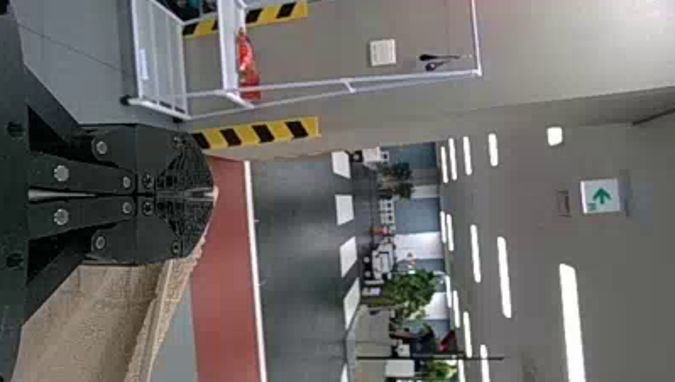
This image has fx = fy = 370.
the depth at the spot at x=474, y=374 (m)?
=> 8.93 m
the depth at the spot at x=279, y=296 (m)?
=> 3.46 m
the depth at the spot at x=630, y=239 (m)?
=> 2.46 m
the depth at the spot at x=212, y=9 (m)?
=> 2.05 m
the depth at the spot at x=139, y=117 (m)?
=> 1.74 m
the depth at the spot at x=112, y=87 (m)?
=> 1.59 m
